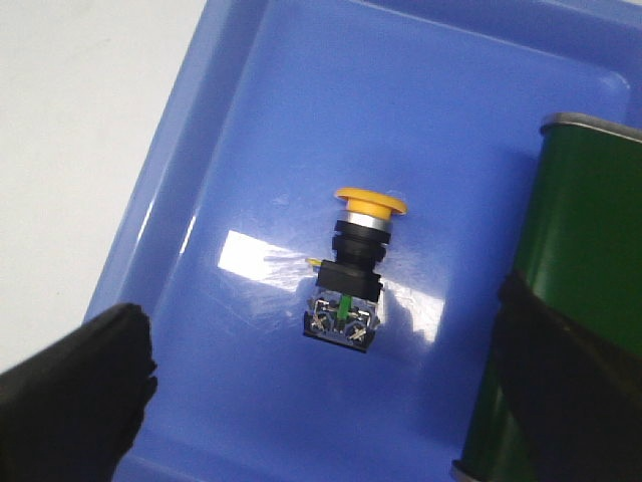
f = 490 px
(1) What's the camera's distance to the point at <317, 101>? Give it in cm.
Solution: 29.2
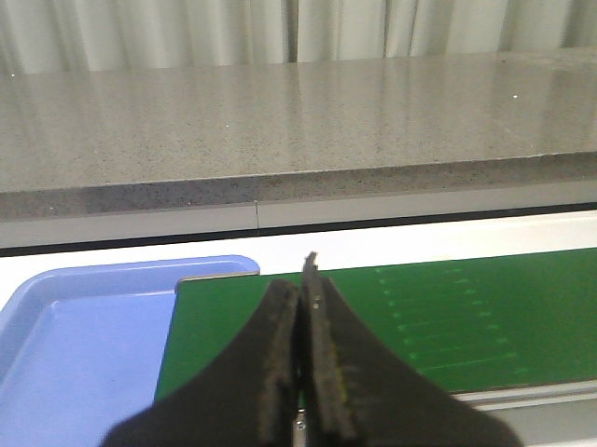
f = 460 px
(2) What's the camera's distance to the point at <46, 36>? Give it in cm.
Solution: 105.8
